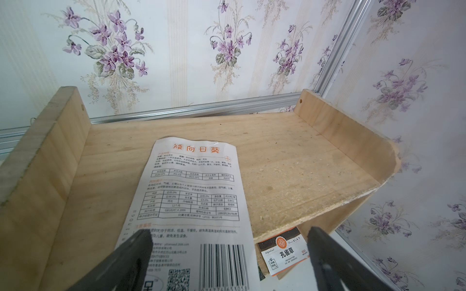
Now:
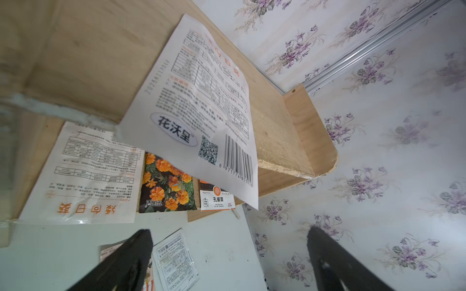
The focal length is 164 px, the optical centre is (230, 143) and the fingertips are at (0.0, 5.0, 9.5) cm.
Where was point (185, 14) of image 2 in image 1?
[156, 141]
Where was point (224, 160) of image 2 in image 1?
[199, 282]
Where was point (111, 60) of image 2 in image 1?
[87, 254]
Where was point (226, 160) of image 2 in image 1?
[201, 280]
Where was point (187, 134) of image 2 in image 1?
[150, 283]
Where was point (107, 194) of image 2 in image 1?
out of view
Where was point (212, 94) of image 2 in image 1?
[180, 209]
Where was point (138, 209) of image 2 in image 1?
out of view
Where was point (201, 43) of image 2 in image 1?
[167, 161]
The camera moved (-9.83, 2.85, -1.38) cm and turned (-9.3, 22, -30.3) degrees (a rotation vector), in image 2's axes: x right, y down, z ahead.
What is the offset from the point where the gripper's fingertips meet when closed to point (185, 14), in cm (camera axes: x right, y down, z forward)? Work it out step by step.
Match in image 1: (156, 141)
Lens distortion: small
Without the rotation = (156, 141) rotated by (9.3, -22, 30.3) degrees = (82, 39)
Disparity in x = 82 - 185 = -103 px
Pixels from centre = 82 - 230 = -148 px
Depth = (focal length × move right - pixels from centre × move ahead) / disparity = (164 × (-9.83) - (-148) × (-1.38)) / (-103) = (-1612.12 - 204.24) / (-103) = -1816.36 / (-103) = 17.6 cm
Right of the camera ≈ -4.8 cm
Down from the camera ≈ -13.0 cm
Offset = (right, down, depth) - fingertips = (-4.8, -13.0, 17.6) - (0.0, 5.0, 9.5) = (-4.8, -18.0, 8.1) cm
Would the fingertips close on that exact spot? no
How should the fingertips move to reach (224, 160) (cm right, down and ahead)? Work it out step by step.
Match in image 1: (199, 282)
Lens distortion: small
Without the rotation = (199, 282) rotated by (9.3, -22, 30.3) degrees = (62, 215)
Disparity in x = 62 - 224 = -162 px
Pixels from centre = 62 - 230 = -168 px
Depth = (focal length × move right - pixels from centre × move ahead) / disparity = (164 × (-9.83) - (-168) × (-1.38)) / (-162) = (-1612.12 - 231.84) / (-162) = -1843.96 / (-162) = 11.4 cm
Right of the camera = (x - centre x) × depth / focal length = (224 - 230) × 11.4 / 164 = -0.4 cm
Down from the camera = (y - centre y) × depth / focal length = (160 - 143) × 11.4 / 164 = 1.2 cm
Offset = (right, down, depth) - fingertips = (-0.4, 1.2, 11.4) - (0.0, 5.0, 9.5) = (-0.4, -3.8, 1.9) cm
Would the fingertips close on that exact spot? no
